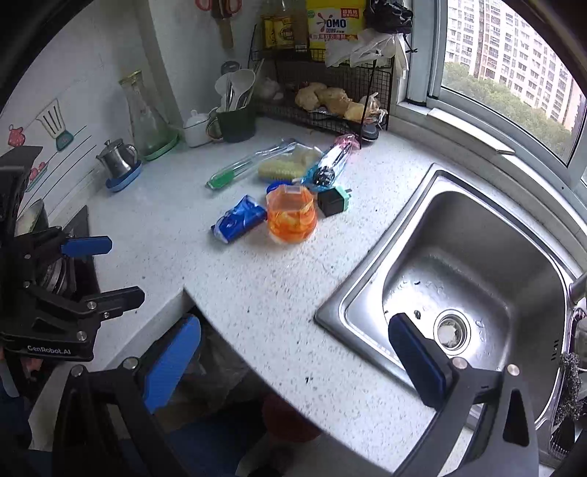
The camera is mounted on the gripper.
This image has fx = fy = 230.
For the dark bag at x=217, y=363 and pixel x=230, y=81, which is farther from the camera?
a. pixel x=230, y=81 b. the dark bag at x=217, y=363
b
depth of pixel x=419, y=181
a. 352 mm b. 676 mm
a
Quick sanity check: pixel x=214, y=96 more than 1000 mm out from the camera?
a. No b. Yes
a
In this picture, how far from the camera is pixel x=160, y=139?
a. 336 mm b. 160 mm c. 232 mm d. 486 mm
d
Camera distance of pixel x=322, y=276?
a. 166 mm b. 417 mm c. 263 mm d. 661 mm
c
